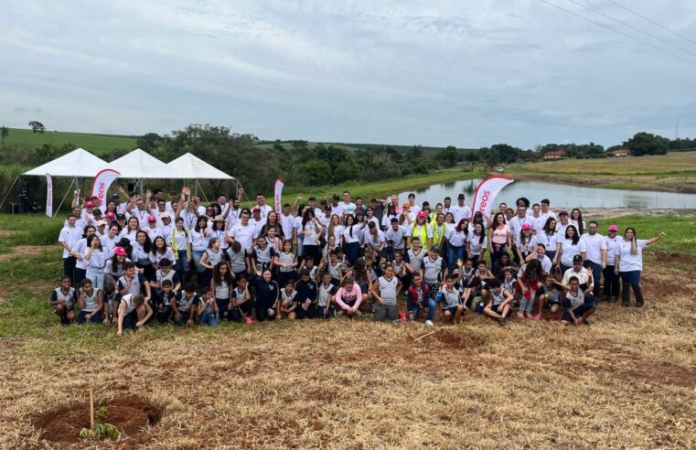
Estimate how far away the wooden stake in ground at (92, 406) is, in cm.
446.9
